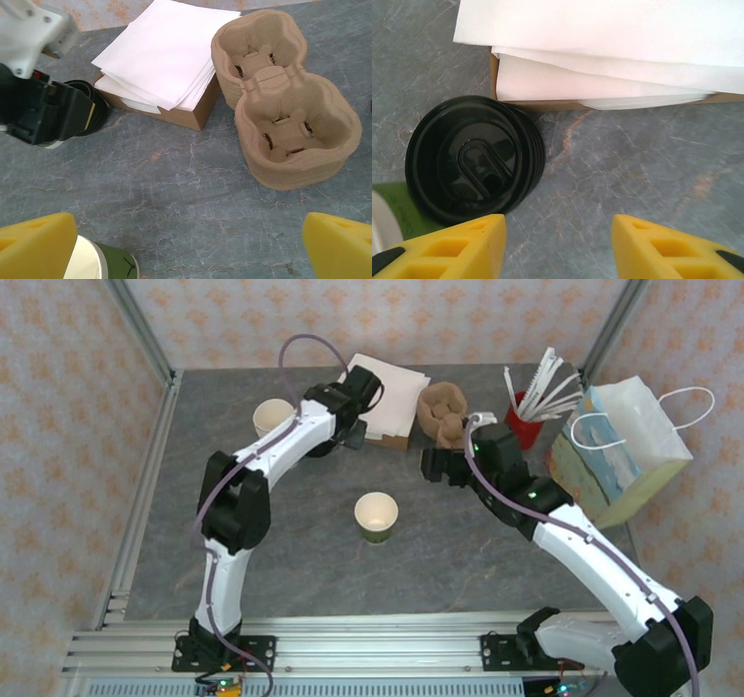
> How close are the fingertips to the napkins at (604, 34), distance-wise?
11.3 centimetres.
